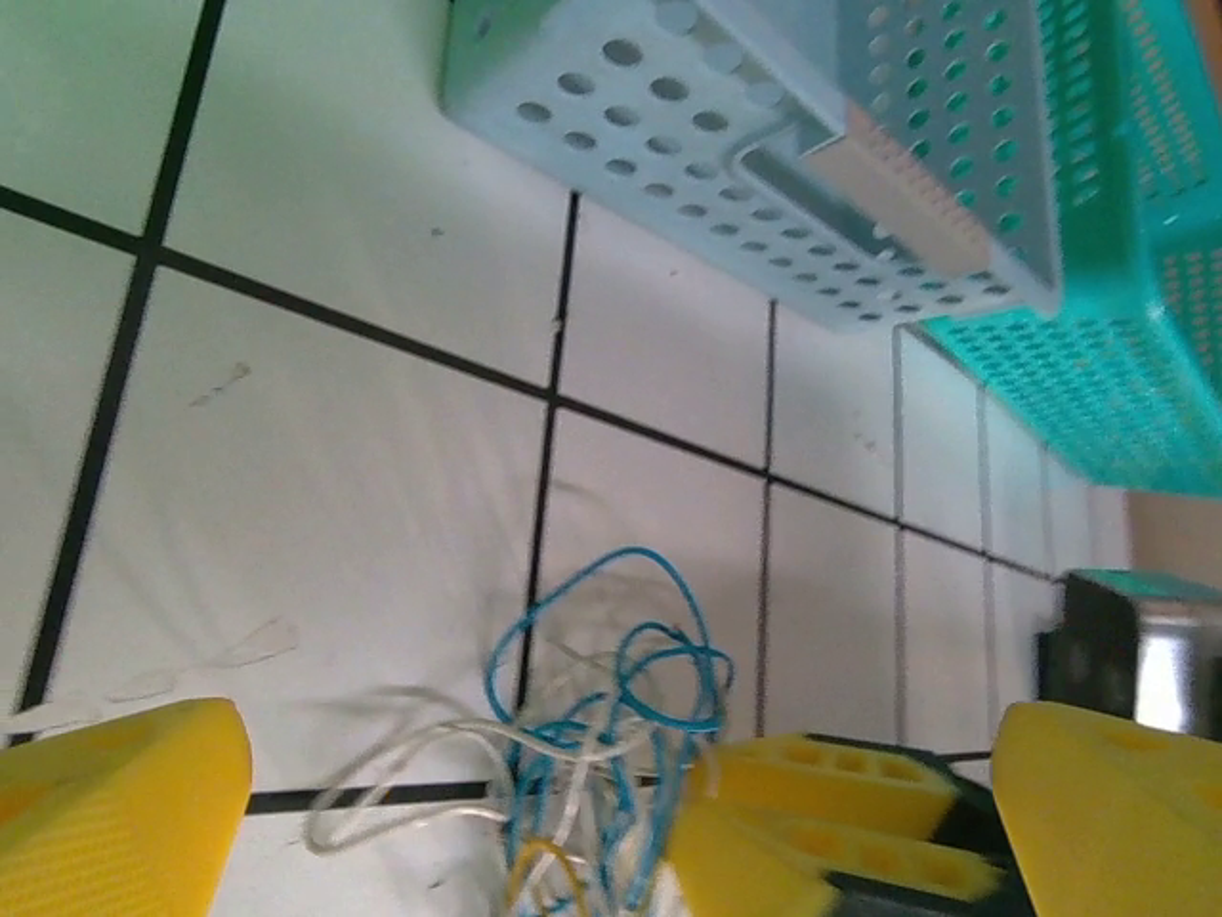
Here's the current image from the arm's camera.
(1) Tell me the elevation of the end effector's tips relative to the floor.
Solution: The tips are 87 mm up.
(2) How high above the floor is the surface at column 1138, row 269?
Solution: Its height is 102 mm.
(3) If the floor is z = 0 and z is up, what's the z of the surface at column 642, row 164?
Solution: It's 29 mm up.
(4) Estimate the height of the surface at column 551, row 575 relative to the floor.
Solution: It's 0 mm up.
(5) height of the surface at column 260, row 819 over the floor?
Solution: It's 0 mm up.
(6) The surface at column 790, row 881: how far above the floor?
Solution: It's 70 mm up.
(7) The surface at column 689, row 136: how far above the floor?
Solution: Its height is 48 mm.
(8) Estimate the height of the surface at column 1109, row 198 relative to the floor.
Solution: It's 96 mm up.
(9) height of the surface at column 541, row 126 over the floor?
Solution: It's 21 mm up.
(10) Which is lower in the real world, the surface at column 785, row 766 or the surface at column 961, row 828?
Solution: The surface at column 785, row 766 is lower.
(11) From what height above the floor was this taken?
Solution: It's 157 mm up.
